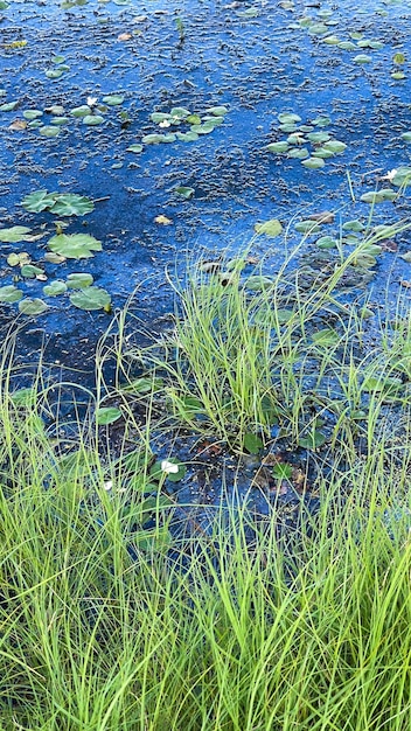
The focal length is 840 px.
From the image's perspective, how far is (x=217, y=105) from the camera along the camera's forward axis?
12.9 ft

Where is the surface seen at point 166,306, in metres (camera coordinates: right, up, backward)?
(-0.13, 0.20, -2.86)

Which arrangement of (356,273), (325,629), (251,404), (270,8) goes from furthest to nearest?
1. (270,8)
2. (356,273)
3. (251,404)
4. (325,629)

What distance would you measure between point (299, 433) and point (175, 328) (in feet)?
1.93

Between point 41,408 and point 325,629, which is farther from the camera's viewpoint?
point 41,408

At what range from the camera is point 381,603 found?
158 centimetres

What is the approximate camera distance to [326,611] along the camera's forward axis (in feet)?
5.38

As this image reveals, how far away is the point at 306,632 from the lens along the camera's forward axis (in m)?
1.58

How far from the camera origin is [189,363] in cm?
260

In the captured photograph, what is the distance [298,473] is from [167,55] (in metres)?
2.85

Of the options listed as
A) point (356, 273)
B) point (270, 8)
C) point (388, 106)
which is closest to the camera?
point (356, 273)

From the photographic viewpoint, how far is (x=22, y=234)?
10.6ft

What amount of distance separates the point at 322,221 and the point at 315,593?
5.71 feet

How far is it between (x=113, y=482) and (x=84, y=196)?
5.66 ft

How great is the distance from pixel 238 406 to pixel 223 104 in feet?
6.78

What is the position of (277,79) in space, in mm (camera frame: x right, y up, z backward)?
(349, 1388, -4078)

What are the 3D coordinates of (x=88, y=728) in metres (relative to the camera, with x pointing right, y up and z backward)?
(-0.20, -0.62, -1.44)

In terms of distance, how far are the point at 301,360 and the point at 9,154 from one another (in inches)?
73.2

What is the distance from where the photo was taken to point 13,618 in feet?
6.07

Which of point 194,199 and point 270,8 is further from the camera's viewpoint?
point 270,8

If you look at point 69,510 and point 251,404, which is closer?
point 69,510

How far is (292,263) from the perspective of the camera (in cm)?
298

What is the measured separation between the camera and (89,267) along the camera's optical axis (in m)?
3.06
